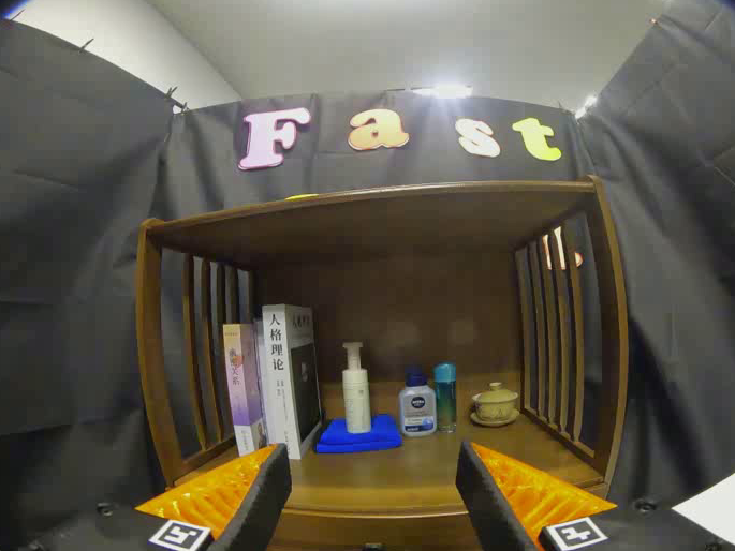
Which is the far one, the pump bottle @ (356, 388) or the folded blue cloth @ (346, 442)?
The pump bottle

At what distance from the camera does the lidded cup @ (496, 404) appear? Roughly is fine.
53 centimetres

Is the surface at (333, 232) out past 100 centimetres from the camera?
No

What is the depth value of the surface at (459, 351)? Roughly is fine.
65 centimetres

